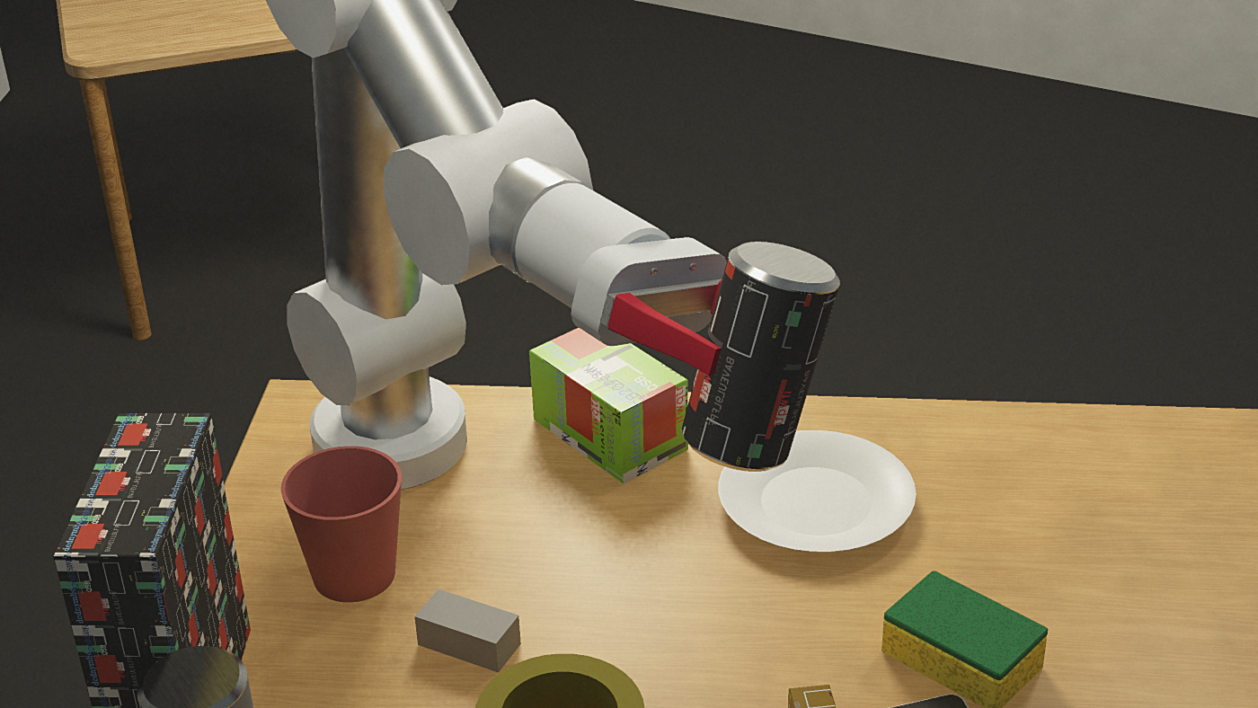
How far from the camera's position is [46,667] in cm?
220.9

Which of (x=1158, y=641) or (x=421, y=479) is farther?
(x=421, y=479)

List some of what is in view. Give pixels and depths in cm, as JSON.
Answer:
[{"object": "cup", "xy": [348, 542], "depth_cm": 131.4}]

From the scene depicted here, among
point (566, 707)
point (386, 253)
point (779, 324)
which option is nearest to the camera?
point (779, 324)

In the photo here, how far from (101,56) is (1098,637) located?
5.758 feet

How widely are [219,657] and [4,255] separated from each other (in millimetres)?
2069

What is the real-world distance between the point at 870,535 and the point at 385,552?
0.361 meters

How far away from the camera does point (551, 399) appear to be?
4.940ft

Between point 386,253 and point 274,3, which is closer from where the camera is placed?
point 274,3

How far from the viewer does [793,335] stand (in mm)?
1043

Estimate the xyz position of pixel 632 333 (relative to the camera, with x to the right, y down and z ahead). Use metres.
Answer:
(0.002, -0.012, 1.086)

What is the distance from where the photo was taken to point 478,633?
1.286m

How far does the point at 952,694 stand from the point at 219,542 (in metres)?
0.507

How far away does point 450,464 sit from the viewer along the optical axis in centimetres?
148.2

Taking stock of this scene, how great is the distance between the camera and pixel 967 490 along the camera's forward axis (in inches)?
57.12

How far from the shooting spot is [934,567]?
137.5 cm

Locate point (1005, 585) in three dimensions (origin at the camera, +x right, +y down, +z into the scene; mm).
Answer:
(277, 170, 1356)

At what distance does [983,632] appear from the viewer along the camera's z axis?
1.260 meters
